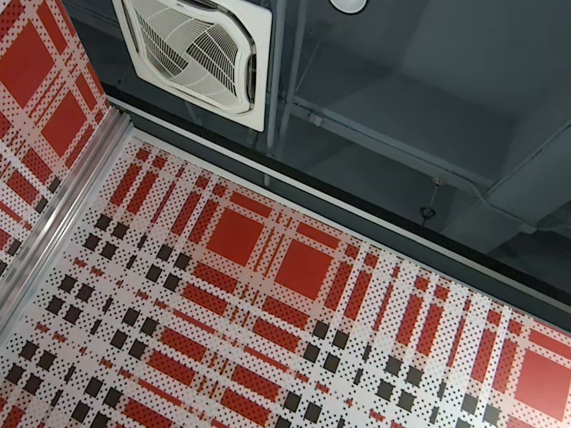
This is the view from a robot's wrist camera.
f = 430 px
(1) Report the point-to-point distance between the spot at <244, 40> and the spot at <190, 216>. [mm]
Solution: ~1734 millimeters
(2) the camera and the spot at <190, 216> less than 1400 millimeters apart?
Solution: yes
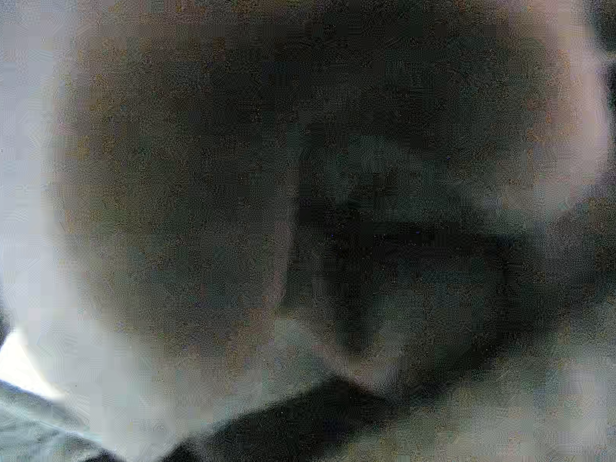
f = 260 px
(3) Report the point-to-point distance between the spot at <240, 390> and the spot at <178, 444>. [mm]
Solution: ~20 millimeters
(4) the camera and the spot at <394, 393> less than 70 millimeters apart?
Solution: yes
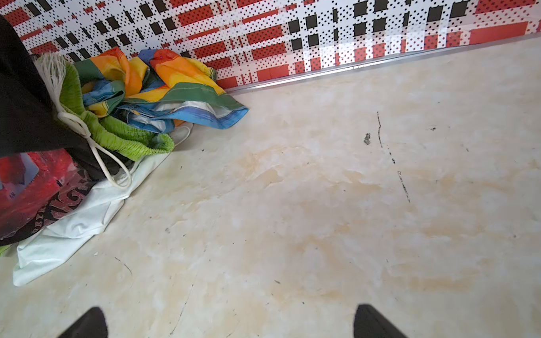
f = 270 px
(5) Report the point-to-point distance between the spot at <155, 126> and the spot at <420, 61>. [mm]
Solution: ~424 millimeters
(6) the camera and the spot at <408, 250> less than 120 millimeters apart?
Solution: no
